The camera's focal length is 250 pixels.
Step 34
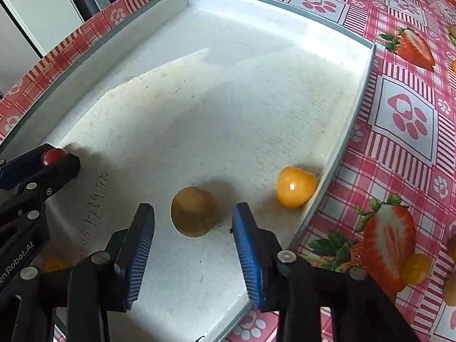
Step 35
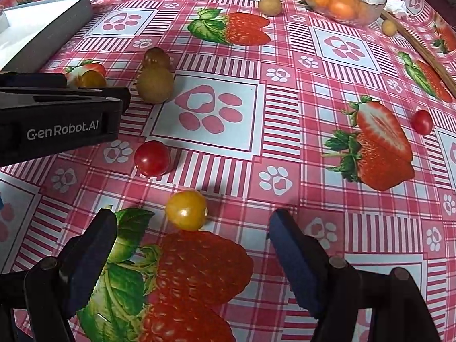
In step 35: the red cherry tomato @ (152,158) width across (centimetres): 2.0
